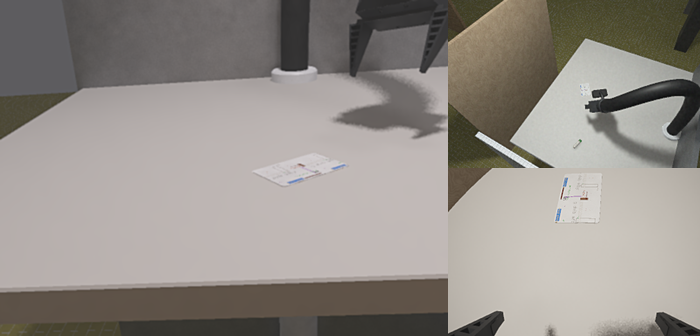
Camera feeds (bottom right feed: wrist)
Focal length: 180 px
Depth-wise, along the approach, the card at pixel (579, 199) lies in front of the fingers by 0.14 metres.
